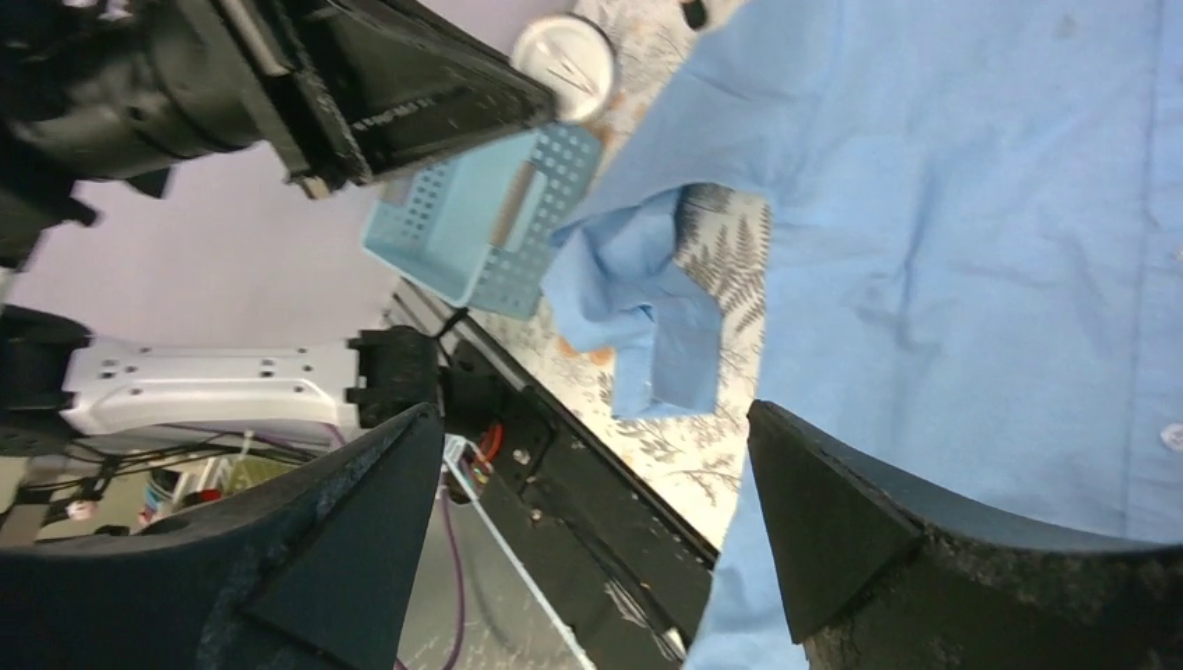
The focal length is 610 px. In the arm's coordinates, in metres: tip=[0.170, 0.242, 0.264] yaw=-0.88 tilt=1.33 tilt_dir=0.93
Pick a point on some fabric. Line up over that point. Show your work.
Fabric: at (950, 133)
Going straight down, the gripper lands at: (926, 497)
Gap right in the image ≈ 0.052 m
Gap up in the image ≈ 0.207 m
Image right, in the arm's axes = (cos(yaw), sin(yaw)) = (cos(-0.88), sin(-0.88)) = (0.637, -0.771)
Image up, in the arm's axes = (-sin(yaw), cos(yaw)) = (0.771, 0.637)
Move = gap right · image right + gap up · image up = 0.052 · (0.637, -0.771) + 0.207 · (0.771, 0.637) = (0.193, 0.092) m
Goal = tip + move = (0.170, 0.242) + (0.193, 0.092) = (0.363, 0.334) m
Length of the move = √(0.193² + 0.092²) = 0.214 m
Already lined up (within 0.02 m)? 0.214 ≥ 0.02, so no
